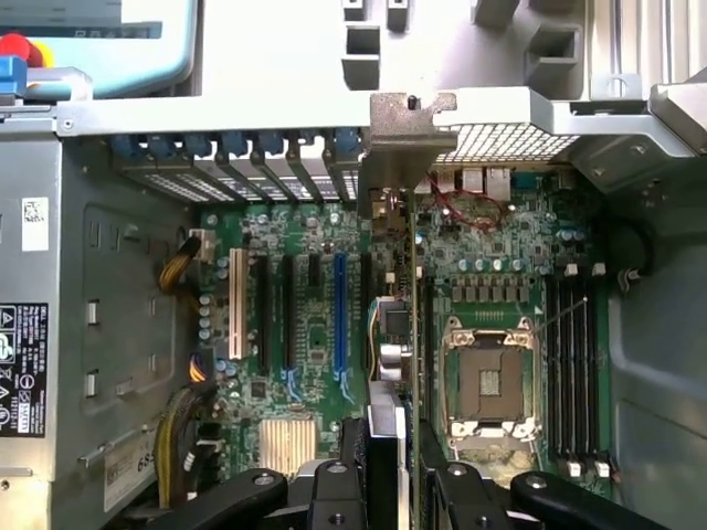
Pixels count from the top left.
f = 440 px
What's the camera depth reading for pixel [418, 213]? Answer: It's 34.7cm away.
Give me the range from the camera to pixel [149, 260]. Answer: 29.4cm from the camera.
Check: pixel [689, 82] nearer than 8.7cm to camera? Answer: No.
